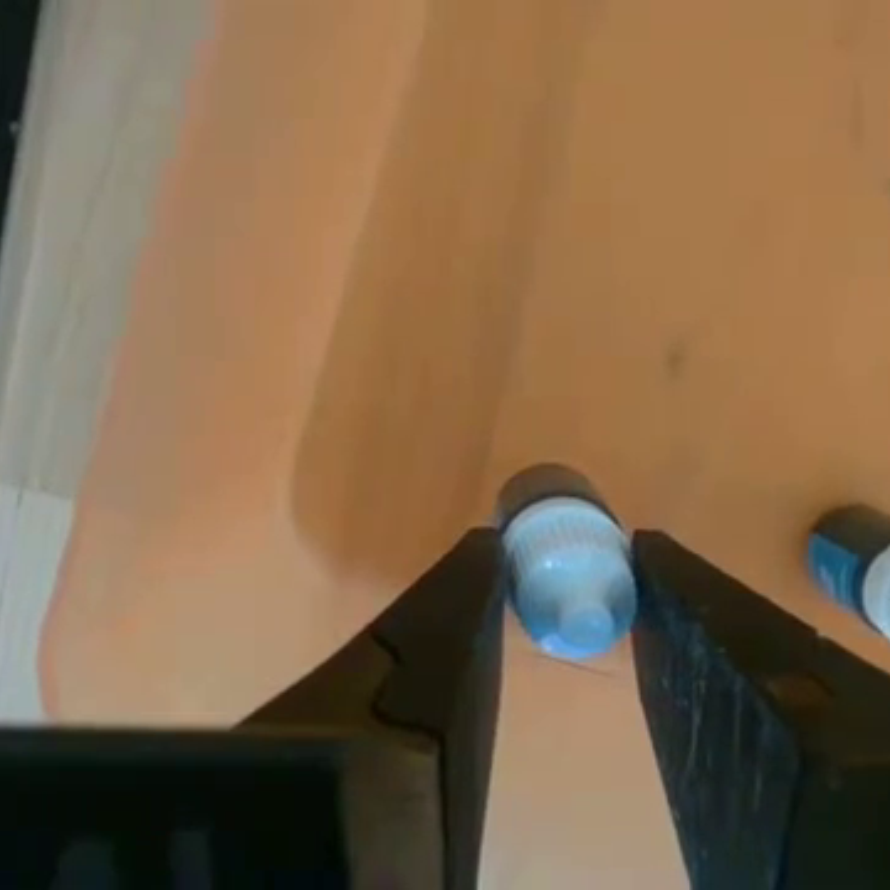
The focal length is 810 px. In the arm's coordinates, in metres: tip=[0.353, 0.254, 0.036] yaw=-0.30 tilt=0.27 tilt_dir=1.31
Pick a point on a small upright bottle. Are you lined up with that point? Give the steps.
Small upright bottle: pixel (564, 574)
Spot straight below the gripper: (569, 581)
Error right in the picture ≈ -0.001 m
Error up in the picture ≈ 0.004 m
Picture right, in the arm's axes = (cos(yaw), sin(yaw)) = (cos(-0.30), sin(-0.30)) = (0.955, -0.296)
Picture up, in the arm's axes = (-sin(yaw), cos(yaw)) = (0.296, 0.955)
Move = error right × picture right + error up × picture up = -0.001 × (0.955, -0.296) + 0.004 × (0.296, 0.955) = (0.000, 0.004) m
New position = tip + move = (0.353, 0.254) + (0.000, 0.004) = (0.353, 0.258) m
Length of the move = √(0.000² + 0.004²) = 0.004 m
Lined up (within 0.02 m)? 0.004 < 0.02, so yes
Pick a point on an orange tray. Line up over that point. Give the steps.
Orange tray: pixel (740, 273)
Spot straight below the gripper: (569, 581)
Error right in the picture ≈ 0.034 m
Error up in the picture ≈ 0.046 m
Picture right, in the arm's axes = (cos(yaw), sin(yaw)) = (cos(-0.30), sin(-0.30)) = (0.955, -0.296)
Picture up, in the arm's axes = (-sin(yaw), cos(yaw)) = (0.296, 0.955)
Move = error right × picture right + error up × picture up = 0.034 × (0.955, -0.296) + 0.046 × (0.296, 0.955) = (0.046, 0.034) m
New position = tip + move = (0.353, 0.254) + (0.046, 0.034) = (0.399, 0.288) m
Length of the move = √(0.046² + 0.034²) = 0.057 m
Lined up before the move (within 0.02 m)? 0.057 ≥ 0.02, so no
